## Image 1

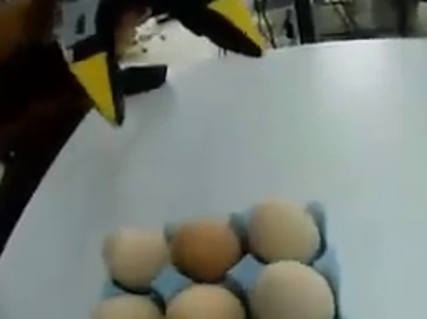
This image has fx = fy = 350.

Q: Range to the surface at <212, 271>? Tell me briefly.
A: I'd say 187 millimeters.
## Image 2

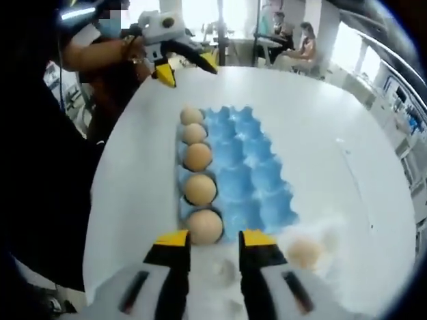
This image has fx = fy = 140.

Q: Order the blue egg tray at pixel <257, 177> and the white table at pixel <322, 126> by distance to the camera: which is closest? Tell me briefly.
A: Should be the blue egg tray.
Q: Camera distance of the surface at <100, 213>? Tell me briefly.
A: Roughly 180 millimeters from the viewpoint.
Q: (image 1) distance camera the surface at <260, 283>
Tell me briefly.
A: Its depth is about 160 millimeters.
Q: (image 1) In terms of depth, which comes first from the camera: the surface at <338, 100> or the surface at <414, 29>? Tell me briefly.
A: Closer: the surface at <338, 100>
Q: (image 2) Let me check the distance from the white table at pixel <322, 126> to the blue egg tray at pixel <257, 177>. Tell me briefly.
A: roughly 282 millimeters
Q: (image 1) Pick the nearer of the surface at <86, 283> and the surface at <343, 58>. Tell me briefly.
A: It's the surface at <86, 283>.
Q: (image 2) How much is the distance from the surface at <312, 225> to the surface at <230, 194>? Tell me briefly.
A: 122 millimeters
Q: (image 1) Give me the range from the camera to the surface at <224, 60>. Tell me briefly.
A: About 547 millimeters.
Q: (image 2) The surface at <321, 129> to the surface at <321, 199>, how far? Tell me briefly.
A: I'd say 200 millimeters.
